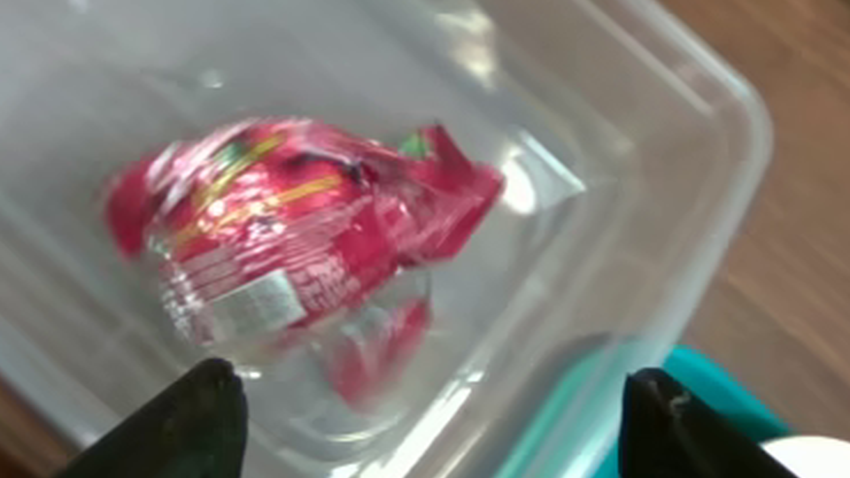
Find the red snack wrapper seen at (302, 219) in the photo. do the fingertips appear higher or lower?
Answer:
lower
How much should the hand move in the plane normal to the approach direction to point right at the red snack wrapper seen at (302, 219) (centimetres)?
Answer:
4.5 centimetres to the left and 6.3 centimetres down
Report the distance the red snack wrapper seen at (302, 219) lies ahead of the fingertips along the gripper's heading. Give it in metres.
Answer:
0.141 metres
